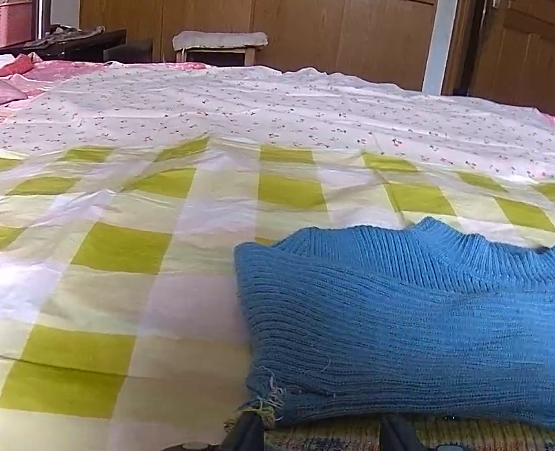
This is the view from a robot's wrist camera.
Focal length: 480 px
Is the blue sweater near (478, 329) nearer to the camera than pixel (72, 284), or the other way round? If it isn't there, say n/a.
The blue sweater near (478, 329).
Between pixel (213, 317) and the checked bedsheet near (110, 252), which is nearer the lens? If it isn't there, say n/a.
Pixel (213, 317).
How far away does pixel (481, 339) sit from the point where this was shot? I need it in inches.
9in.
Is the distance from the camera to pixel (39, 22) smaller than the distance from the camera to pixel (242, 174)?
No.
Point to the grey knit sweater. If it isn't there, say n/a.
n/a
